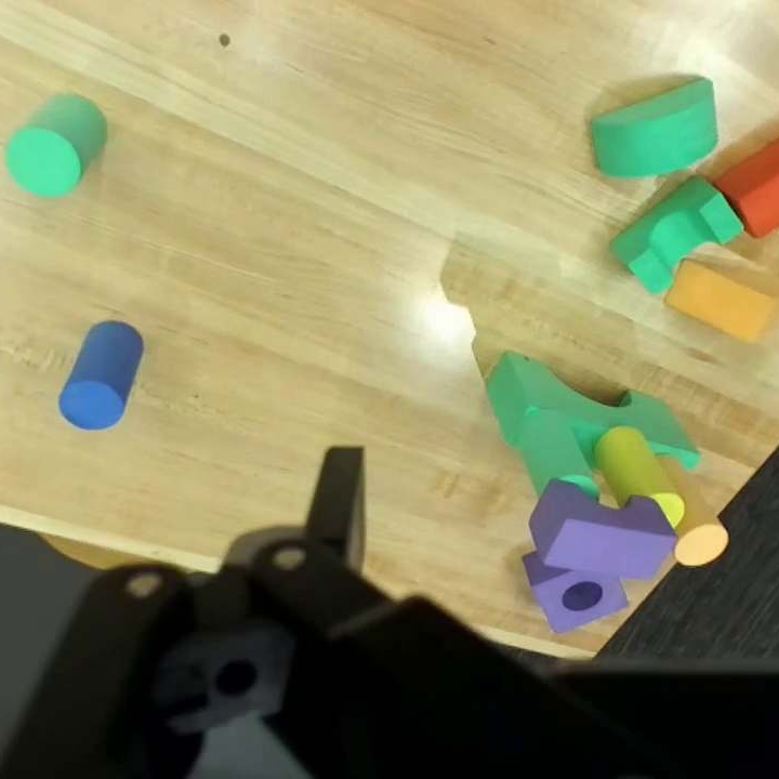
### Moving the orange cylinder seen at (701, 537) horizontally to reach the green arch block seen at (538, 392): right or left?
left

### Relative to the orange cylinder seen at (701, 537), how far left/right, up/down and forward/back is the yellow cylinder seen at (638, 472), using the camera's directions? No need to be exact.
left: 4cm, then up: 4cm, then back: 0cm

### Is the orange cylinder seen at (701, 537) found to the left or right of the blue cylinder seen at (105, 369) in this wrist-cam image?
right

### Compared with the green cylinder seen at (57, 146), which side is the yellow cylinder seen at (638, 472) on in the image, left or right?
right

### How should the blue cylinder seen at (105, 369) be displaced, using the camera's left/right, up/down and forward/back directions, so that it sits where the purple arch block seen at (598, 539) is? No need to be exact.
right: 30cm, then down: 10cm, then back: 3cm

### At a 2cm opening, is the blue cylinder seen at (105, 369) too wide for the gripper fingers? (Y/N)
Y

### Toward the yellow cylinder seen at (638, 472), does the green cylinder seen at (57, 146) need to move up or down in the image?
down

